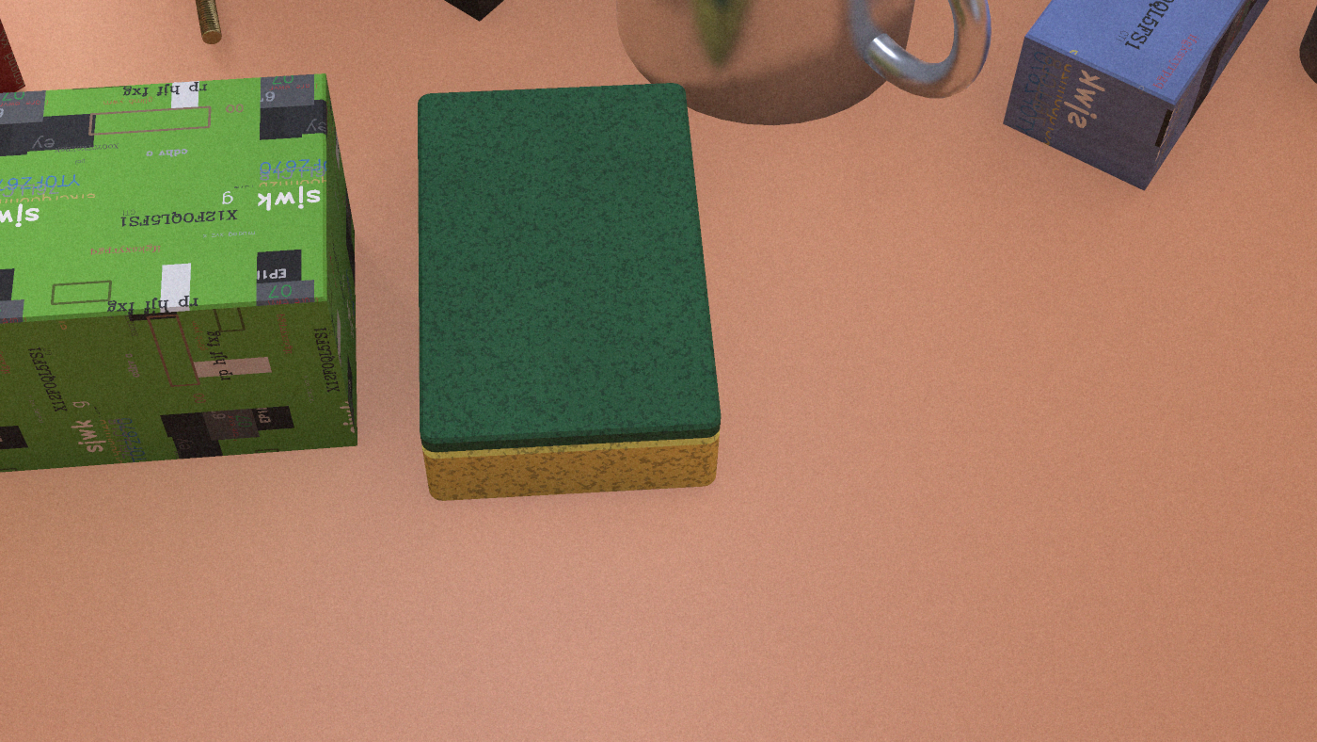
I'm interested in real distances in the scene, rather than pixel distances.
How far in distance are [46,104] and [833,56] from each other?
21.5 centimetres

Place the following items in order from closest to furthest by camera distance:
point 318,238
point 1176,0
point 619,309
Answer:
point 318,238
point 619,309
point 1176,0

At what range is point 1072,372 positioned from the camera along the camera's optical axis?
0.521 meters

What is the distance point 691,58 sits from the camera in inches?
21.80

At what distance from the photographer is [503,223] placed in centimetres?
50.7

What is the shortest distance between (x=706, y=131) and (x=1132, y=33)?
12.4 cm

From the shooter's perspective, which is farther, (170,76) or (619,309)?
(170,76)

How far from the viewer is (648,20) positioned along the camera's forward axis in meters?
0.556

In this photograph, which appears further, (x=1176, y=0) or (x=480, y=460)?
(x=1176, y=0)

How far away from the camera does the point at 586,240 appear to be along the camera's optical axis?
0.504 m

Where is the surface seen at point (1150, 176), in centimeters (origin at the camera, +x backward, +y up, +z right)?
(-55.3, 5.6, 14.1)

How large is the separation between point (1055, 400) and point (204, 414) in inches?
8.76

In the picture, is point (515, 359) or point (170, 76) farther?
point (170, 76)

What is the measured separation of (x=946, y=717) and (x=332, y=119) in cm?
21.6

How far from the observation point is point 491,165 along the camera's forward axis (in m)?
0.518

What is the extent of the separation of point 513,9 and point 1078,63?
17.3cm

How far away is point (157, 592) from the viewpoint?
0.479 meters

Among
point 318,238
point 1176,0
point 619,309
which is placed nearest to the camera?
point 318,238

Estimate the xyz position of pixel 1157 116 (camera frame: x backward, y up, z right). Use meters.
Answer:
(-0.532, 0.070, 0.138)

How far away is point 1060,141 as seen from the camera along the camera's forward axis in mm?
561

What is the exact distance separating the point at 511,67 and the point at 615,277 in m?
0.110

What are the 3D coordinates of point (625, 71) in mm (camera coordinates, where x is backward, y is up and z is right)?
(-579, 90, -10)

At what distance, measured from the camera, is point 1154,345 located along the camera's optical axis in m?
0.526
